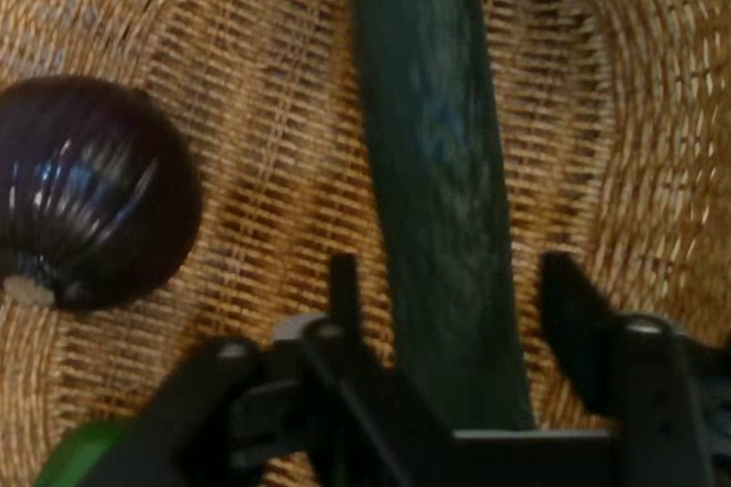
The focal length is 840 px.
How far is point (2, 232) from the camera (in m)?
0.248
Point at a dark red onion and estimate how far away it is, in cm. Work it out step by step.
Position in the image: (67, 188)
Edge pixels: (52, 305), (90, 78)
Span in the image = √((90 − 52)² + (305 − 78)²) = 230 px
Real span ≈ 7.1 cm
Distance = focal length × real span / span in the image = 840 × 7.1 / 230 = 25.9 cm
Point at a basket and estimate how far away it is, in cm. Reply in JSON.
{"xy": [242, 29], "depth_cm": 31.6}
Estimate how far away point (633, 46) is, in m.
0.279
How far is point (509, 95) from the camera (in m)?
0.290
